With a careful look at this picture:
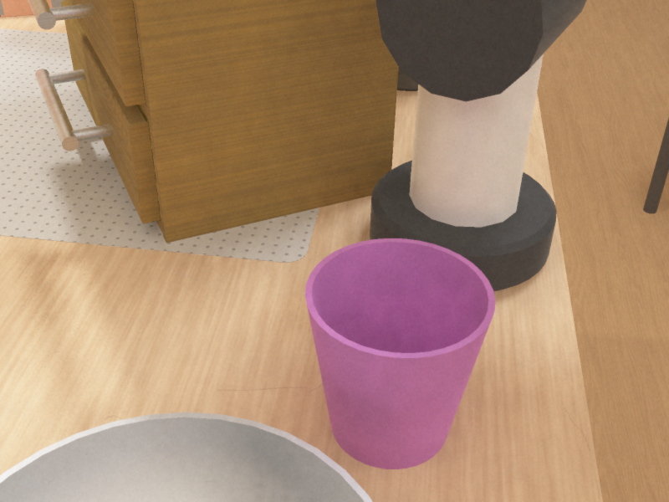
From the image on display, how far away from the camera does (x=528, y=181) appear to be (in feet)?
1.80

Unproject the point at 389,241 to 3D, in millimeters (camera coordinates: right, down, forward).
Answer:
(27, -5, 404)

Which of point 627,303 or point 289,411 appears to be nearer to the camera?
point 289,411

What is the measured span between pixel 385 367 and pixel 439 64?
17.7 centimetres

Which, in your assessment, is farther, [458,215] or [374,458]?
[458,215]

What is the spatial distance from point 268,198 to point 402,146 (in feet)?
0.48

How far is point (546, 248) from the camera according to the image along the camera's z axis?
0.51 metres

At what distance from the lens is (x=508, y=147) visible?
0.48 m

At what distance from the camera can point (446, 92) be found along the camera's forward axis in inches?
17.43

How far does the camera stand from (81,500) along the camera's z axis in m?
0.35

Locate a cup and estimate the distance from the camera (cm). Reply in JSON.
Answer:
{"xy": [396, 316], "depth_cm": 42.3}

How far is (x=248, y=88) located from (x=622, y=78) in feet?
6.66

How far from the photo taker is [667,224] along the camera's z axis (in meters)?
1.72

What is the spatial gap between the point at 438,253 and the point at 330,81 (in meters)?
0.18

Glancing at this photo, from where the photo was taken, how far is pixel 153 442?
0.36m

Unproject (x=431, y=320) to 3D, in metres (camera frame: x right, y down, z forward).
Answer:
(0.049, 0.035, 0.416)

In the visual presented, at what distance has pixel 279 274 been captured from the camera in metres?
0.52
